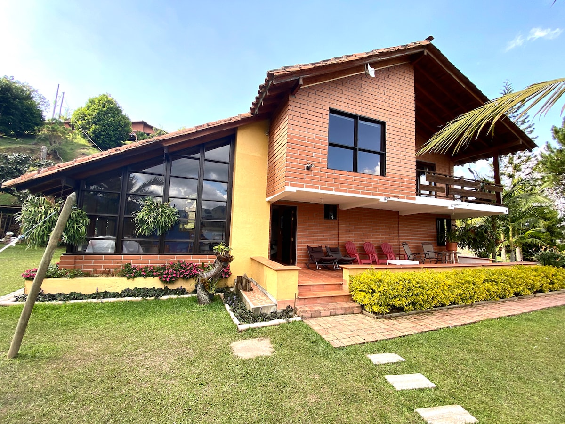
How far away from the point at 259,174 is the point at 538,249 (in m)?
15.8

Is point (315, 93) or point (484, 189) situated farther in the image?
point (484, 189)

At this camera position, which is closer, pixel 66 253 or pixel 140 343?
pixel 140 343

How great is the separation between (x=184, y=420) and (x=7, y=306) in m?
6.04

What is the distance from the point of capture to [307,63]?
6223mm

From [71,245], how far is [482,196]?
14.6 meters

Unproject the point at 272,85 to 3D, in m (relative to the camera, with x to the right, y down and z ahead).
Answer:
(-0.27, -3.36, 6.19)

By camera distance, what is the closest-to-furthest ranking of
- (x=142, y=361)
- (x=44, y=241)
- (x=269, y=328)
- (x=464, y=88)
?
(x=142, y=361)
(x=269, y=328)
(x=44, y=241)
(x=464, y=88)

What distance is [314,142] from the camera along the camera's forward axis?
6.69 metres

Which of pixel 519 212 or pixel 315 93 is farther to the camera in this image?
pixel 519 212

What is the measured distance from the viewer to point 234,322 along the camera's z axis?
16.1 feet

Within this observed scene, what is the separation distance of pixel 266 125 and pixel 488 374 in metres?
8.17

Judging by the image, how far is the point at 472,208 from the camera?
905 cm

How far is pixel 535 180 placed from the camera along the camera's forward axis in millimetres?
13695

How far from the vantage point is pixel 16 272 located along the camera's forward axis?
8688 mm

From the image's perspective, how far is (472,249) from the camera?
11172 millimetres

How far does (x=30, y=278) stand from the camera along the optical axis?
5652 mm

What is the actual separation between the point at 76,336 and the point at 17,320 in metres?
1.78

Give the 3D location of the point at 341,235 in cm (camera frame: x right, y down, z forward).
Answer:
(238, 95, 940)

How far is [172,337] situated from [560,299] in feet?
38.5

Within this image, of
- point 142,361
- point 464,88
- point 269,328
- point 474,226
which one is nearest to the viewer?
point 142,361

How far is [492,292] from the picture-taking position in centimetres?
711

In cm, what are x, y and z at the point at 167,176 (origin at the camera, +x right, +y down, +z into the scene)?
(-358, -111, 721)
